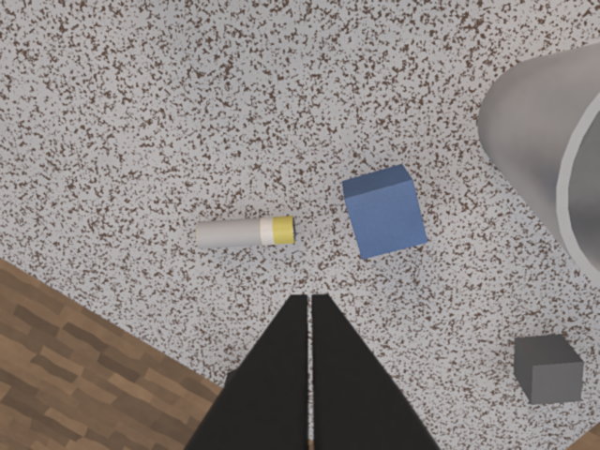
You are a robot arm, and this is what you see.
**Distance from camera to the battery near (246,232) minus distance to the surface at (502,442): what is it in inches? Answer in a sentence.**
My estimate is -2.2 inches.

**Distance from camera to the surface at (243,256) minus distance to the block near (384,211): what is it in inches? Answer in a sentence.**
My estimate is 1.8 inches.

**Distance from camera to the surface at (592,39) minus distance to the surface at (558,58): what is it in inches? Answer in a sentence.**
My estimate is 1.7 inches.

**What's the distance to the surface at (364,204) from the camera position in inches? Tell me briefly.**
Looks like 8.3 inches.

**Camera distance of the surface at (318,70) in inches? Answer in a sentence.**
Its depth is about 8.7 inches.

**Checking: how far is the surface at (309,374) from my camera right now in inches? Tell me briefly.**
Approximately 11.1 inches.

